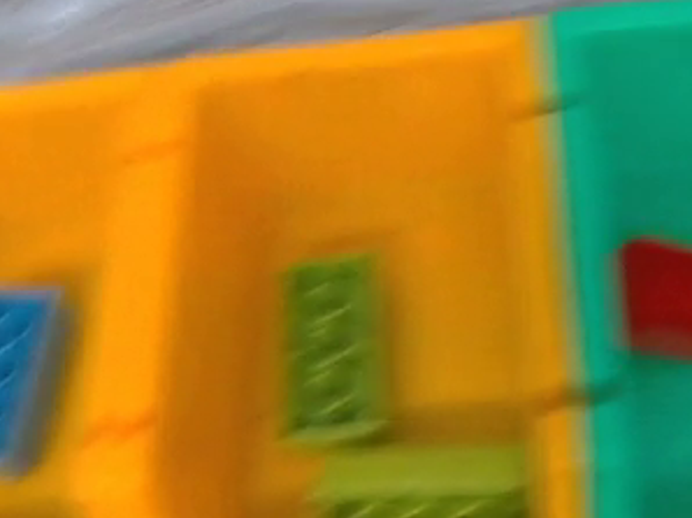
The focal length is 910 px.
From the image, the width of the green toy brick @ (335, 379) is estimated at 3.2 cm.
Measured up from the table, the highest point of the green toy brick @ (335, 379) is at 2.6 cm.
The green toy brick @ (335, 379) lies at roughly 29.6 cm from the camera.
